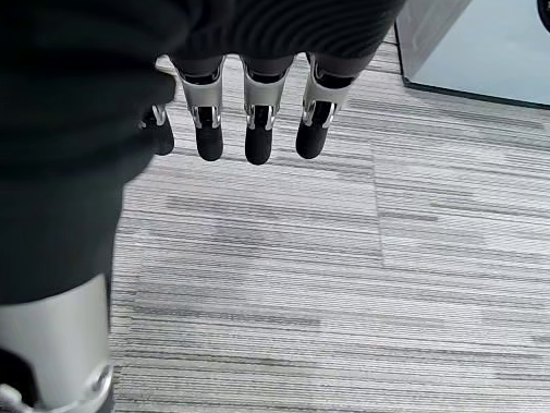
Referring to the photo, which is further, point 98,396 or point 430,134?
point 430,134

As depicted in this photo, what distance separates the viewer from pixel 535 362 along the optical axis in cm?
63.5

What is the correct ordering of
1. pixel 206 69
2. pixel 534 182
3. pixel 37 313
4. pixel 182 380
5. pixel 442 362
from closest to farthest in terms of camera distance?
pixel 37 313
pixel 206 69
pixel 182 380
pixel 442 362
pixel 534 182

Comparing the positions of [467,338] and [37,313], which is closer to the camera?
[37,313]

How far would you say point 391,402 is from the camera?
1.830 ft

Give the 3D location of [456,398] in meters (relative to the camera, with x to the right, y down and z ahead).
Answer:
(0.295, 0.315, 0.581)

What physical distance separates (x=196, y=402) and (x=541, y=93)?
3.203 ft

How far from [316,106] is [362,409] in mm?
553

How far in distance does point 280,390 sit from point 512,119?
81.9cm

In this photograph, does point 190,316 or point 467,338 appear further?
point 467,338

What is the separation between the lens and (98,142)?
0.057 metres

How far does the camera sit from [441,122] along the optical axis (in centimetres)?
84.2

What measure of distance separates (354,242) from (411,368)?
231 mm

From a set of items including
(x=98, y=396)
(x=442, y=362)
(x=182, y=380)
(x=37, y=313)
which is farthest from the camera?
(x=442, y=362)

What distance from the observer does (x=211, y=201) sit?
653mm

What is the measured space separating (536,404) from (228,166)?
0.680 metres

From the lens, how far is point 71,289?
0.208 ft

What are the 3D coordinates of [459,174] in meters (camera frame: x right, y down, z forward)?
(0.388, -0.066, 0.784)

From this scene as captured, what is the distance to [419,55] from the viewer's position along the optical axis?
0.823 metres

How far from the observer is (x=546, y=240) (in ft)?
2.469

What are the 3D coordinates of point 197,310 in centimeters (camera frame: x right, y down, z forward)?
(-13.1, 17.5, 56.0)

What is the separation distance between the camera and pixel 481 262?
702mm

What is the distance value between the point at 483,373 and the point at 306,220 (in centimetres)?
39.2
